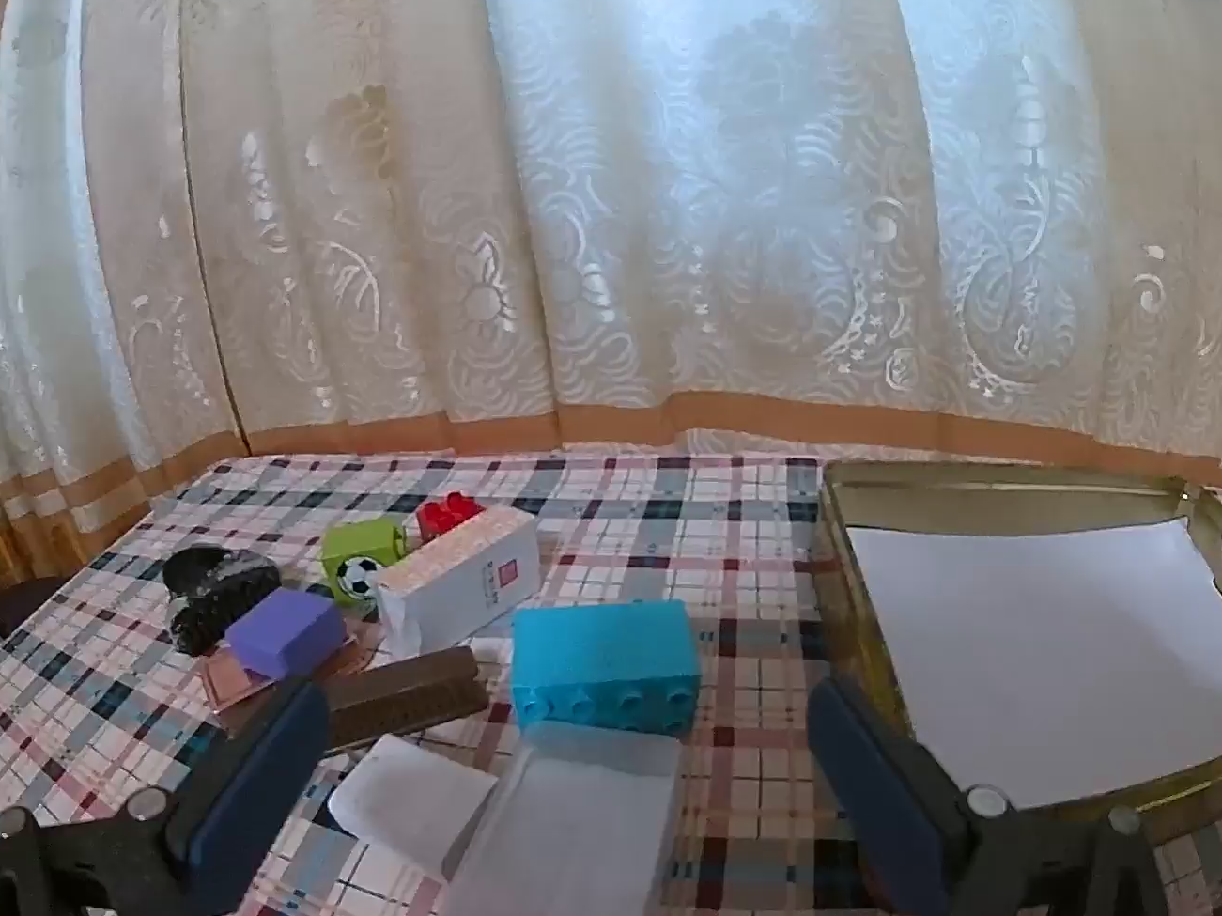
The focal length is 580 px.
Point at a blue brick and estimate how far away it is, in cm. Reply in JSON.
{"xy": [606, 663], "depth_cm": 18.8}
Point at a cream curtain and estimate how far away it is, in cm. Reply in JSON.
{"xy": [582, 154], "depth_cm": 29.6}
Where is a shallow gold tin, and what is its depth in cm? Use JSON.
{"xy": [851, 588], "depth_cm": 18.4}
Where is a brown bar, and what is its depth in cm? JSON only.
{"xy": [403, 702], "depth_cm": 19.7}
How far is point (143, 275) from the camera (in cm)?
38.9
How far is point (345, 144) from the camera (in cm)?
33.4
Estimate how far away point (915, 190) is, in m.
0.258
